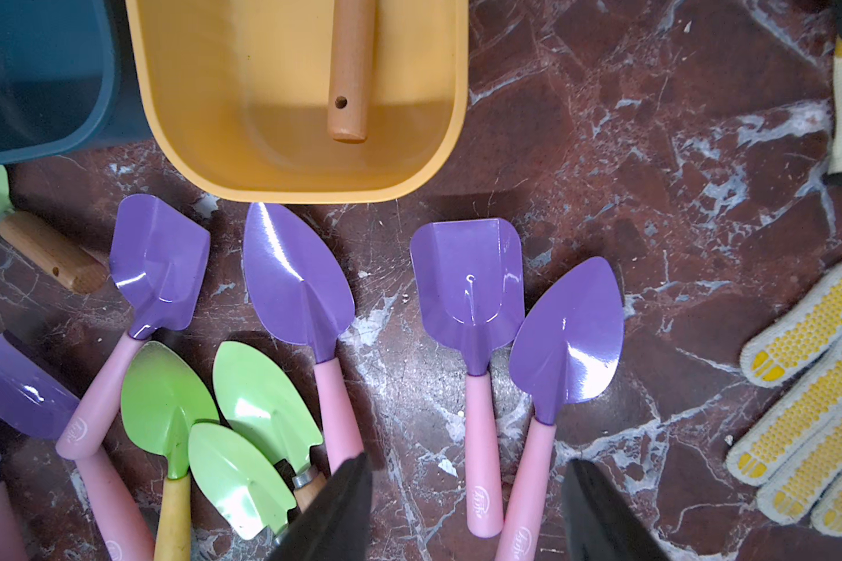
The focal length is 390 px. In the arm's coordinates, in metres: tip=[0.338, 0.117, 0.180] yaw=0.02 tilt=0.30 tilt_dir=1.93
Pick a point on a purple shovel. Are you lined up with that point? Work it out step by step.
Purple shovel: pixel (468, 268)
Spot straight below the gripper: (494, 288)
Offset right in the image ≈ -0.017 m
Offset up in the image ≈ 0.013 m
Image right, in the arm's axes = (cos(yaw), sin(yaw)) = (cos(0.02), sin(0.02)) = (1.000, 0.020)
Image up, in the arm's axes = (-sin(yaw), cos(yaw)) = (-0.020, 1.000)
Move = offset right · image right + offset up · image up = -0.017 · (1.000, 0.020) + 0.013 · (-0.020, 1.000) = (-0.017, 0.013) m
Goal = tip + move = (0.338, 0.117) + (-0.017, 0.013) = (0.321, 0.130) m
Length of the move = √((-0.017)² + 0.013²) = 0.021 m
Lined up (within 0.02 m)? 0.021 ≥ 0.02, so no
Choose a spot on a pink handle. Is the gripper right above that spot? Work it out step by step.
Pink handle: pixel (81, 439)
Spot straight below the gripper: (494, 288)
Offset right in the image ≈ -0.302 m
Offset up in the image ≈ -0.113 m
Image right, in the arm's axes = (cos(yaw), sin(yaw)) = (cos(0.02), sin(0.02)) = (1.000, 0.020)
Image up, in the arm's axes = (-sin(yaw), cos(yaw)) = (-0.020, 1.000)
Move = offset right · image right + offset up · image up = -0.302 · (1.000, 0.020) + (-0.113) · (-0.020, 1.000) = (-0.300, -0.119) m
Goal = tip + move = (0.338, 0.117) + (-0.300, -0.119) = (0.038, -0.002) m
Length of the move = √((-0.300)² + (-0.119)²) = 0.323 m
Lined up (within 0.02 m)? 0.323 ≥ 0.02, so no
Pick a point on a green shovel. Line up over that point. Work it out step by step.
Green shovel: pixel (166, 398)
Spot straight below the gripper: (494, 288)
Offset right in the image ≈ -0.248 m
Offset up in the image ≈ -0.089 m
Image right, in the arm's axes = (cos(yaw), sin(yaw)) = (cos(0.02), sin(0.02)) = (1.000, 0.020)
Image up, in the arm's axes = (-sin(yaw), cos(yaw)) = (-0.020, 1.000)
Move = offset right · image right + offset up · image up = -0.248 · (1.000, 0.020) + (-0.089) · (-0.020, 1.000) = (-0.246, -0.094) m
Goal = tip + move = (0.338, 0.117) + (-0.246, -0.094) = (0.092, 0.023) m
Length of the move = √((-0.246)² + (-0.094)²) = 0.263 m
Lined up already (within 0.02 m)? 0.263 ≥ 0.02, so no
